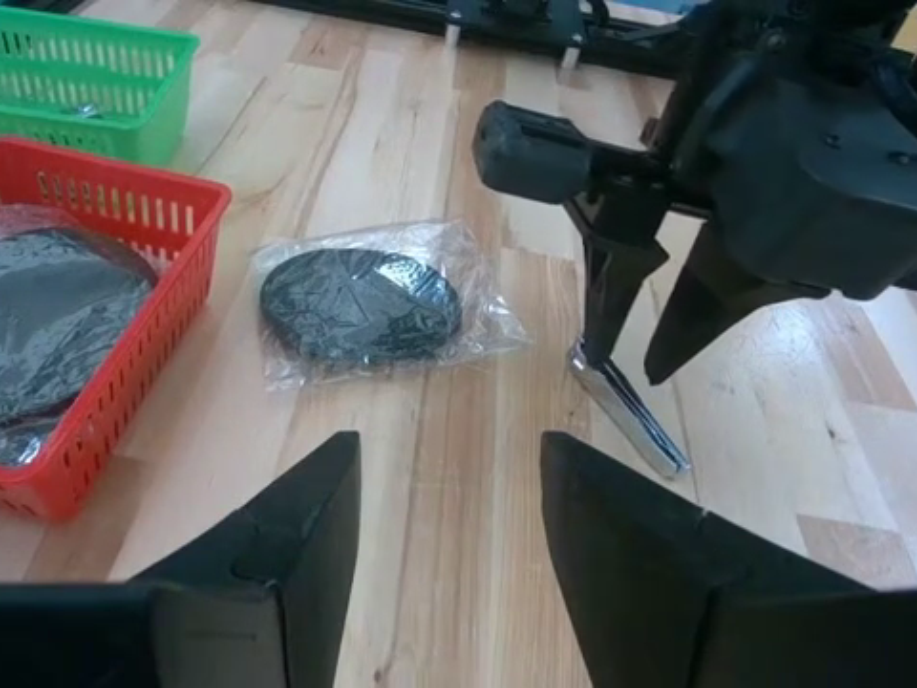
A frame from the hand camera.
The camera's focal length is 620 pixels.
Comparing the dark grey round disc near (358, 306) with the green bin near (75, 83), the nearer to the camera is the dark grey round disc.
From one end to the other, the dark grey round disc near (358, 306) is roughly 0.097 metres.
